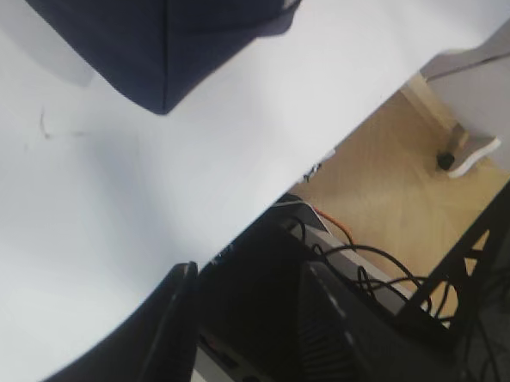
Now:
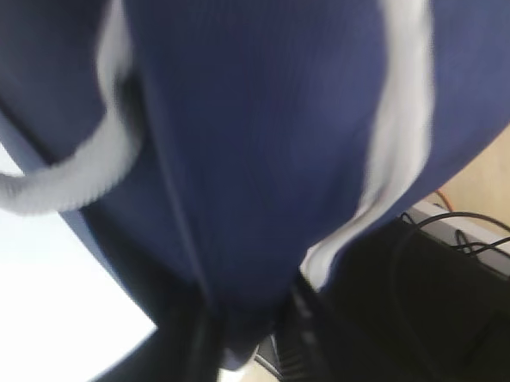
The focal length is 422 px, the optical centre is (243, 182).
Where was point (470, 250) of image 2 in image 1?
[367, 286]
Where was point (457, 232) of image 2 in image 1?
[359, 268]
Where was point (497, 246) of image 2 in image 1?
[392, 285]
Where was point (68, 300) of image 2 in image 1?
out of view
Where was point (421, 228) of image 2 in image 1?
[328, 260]
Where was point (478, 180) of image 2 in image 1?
[382, 229]
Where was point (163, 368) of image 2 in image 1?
on the gripper
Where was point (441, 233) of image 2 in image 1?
[345, 266]
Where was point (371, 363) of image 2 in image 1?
on the gripper
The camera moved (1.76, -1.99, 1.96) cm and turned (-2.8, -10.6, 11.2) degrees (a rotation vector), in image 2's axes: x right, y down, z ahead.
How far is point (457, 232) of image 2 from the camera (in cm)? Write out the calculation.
In image 1: (359, 268)
Lens distortion: small
Without the rotation = (359, 268) rotated by (2.8, 10.6, -11.2) degrees = (461, 219)
Shift in y = 219 − 232 = -13 px
Pixels from centre = 219 − 182 = 37 px
Depth = (focal length × move down − pixels from centre × move ahead) ÷ shift = (422 × (-1.99) − 37 × 1.96) ÷ (-13) = (-839.78 − 72.52) ÷ (-13) = -912.3 ÷ (-13) = 70.2 cm
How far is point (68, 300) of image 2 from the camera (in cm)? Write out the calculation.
In image 1: out of view, so can't triangulate
Depth by eye ≈ 28.1 cm
